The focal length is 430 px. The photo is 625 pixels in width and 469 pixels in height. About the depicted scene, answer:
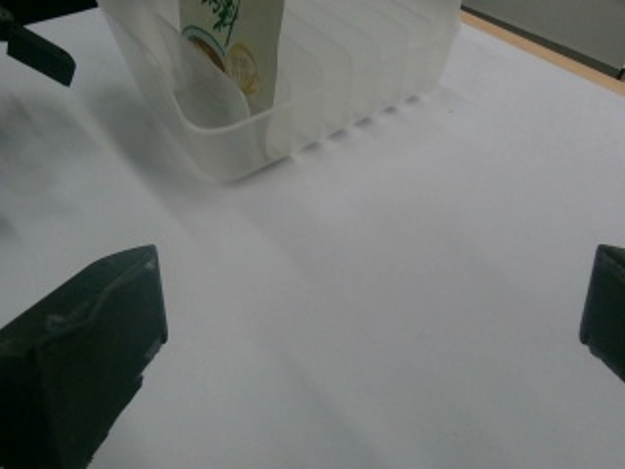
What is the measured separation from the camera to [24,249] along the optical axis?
25.7 cm

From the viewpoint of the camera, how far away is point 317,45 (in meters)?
0.28

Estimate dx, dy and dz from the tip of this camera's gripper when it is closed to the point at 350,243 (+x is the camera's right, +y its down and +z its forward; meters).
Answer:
(0.008, -0.001, 0.142)

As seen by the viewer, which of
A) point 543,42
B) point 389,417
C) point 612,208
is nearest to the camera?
point 389,417

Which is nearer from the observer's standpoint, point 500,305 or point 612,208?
point 500,305

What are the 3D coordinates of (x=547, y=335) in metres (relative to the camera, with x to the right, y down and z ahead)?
(0.123, 0.052, 0.214)

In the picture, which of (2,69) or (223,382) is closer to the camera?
(223,382)

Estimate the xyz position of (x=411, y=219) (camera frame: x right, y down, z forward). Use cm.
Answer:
(6.2, -0.9, 26.4)

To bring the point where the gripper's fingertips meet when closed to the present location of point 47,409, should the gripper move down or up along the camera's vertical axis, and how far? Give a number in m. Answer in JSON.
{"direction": "down", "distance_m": 0.017}

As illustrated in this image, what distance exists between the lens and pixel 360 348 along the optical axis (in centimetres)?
21.3

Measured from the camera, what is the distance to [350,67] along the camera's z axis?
274 millimetres

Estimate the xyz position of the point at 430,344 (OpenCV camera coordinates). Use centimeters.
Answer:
(6.0, 5.6, 21.3)

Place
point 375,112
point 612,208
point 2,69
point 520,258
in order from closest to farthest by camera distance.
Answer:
point 520,258 → point 612,208 → point 375,112 → point 2,69

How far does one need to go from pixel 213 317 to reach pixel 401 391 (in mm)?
103

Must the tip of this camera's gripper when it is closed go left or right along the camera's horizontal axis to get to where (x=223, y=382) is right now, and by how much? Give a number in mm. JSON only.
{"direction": "left", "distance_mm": 57}

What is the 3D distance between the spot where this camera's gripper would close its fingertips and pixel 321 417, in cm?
11.3

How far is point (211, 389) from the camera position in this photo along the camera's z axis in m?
0.20

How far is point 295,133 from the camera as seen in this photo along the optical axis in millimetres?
278

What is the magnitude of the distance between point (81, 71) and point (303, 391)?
0.34 meters

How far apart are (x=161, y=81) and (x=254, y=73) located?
0.05m

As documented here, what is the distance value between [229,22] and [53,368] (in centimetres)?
24.4

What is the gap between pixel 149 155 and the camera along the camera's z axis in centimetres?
30.7

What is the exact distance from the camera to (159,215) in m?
0.27

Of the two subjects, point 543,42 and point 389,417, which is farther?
point 543,42

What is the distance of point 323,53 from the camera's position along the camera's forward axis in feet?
0.90

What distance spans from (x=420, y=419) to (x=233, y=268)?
0.13 metres

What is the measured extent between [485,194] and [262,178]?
14.9cm
